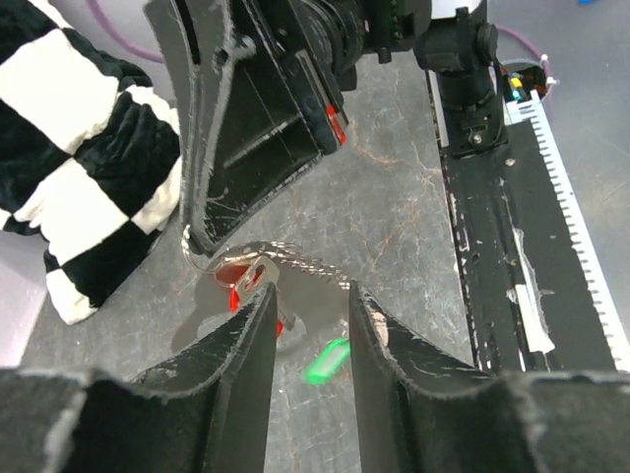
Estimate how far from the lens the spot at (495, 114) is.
Maybe 53.8 centimetres.

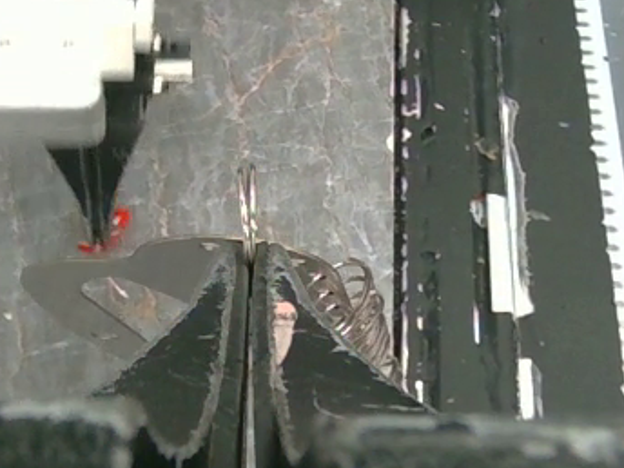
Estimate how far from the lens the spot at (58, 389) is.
Maybe 41.6 centimetres.

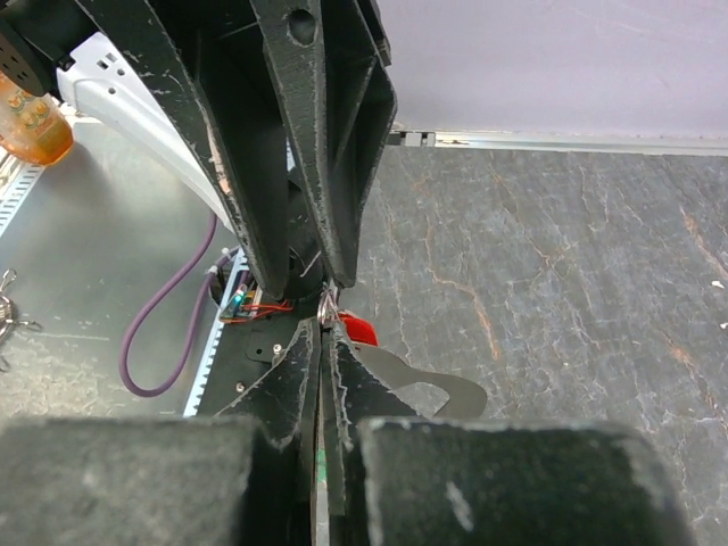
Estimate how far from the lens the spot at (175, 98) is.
Maybe 14.7 centimetres.

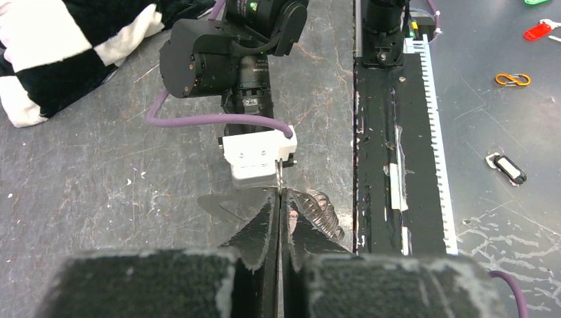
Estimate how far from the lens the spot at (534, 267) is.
Maybe 35.6 centimetres.

